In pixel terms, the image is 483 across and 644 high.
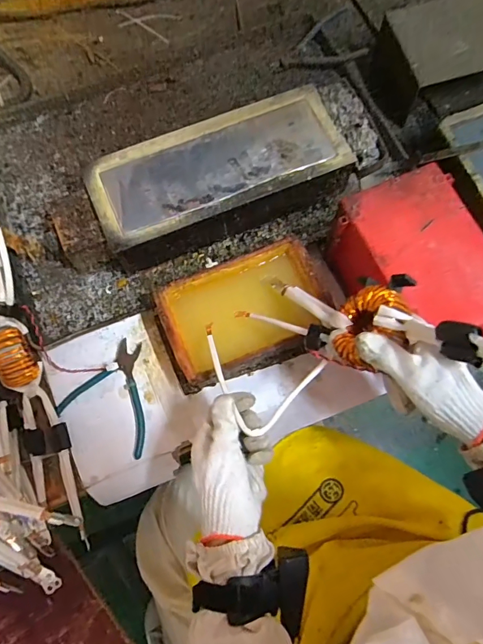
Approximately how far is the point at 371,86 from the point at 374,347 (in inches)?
23.62

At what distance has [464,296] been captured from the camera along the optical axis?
0.481 meters

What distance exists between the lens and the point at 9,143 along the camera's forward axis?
0.698 metres

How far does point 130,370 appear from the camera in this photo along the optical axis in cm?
57.2

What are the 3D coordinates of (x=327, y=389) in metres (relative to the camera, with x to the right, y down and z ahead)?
(0.113, 0.090, 0.555)

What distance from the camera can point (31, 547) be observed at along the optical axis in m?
0.495

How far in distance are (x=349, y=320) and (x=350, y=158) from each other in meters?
0.262

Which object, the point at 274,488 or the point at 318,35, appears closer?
the point at 274,488

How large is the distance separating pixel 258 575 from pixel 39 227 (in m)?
0.558

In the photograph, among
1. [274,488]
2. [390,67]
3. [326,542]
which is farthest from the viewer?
[390,67]

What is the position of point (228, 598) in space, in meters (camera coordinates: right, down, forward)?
(-0.011, 0.236, 0.350)

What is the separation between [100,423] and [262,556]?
0.279 meters

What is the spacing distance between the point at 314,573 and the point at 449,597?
9.50 inches

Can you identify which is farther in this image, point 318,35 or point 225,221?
point 318,35

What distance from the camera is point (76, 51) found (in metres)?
0.774

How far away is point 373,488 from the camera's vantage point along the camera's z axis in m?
0.506

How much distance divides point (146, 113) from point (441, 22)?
48.2 centimetres

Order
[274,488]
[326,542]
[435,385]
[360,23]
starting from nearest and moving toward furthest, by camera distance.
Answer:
1. [435,385]
2. [326,542]
3. [274,488]
4. [360,23]

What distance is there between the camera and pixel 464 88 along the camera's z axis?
72.3 centimetres

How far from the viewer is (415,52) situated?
2.171 ft

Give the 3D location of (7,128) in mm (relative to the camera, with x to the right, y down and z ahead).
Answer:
(-373, -307, 705)

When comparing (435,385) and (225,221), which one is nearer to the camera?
(435,385)

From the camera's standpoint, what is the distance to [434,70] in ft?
2.123
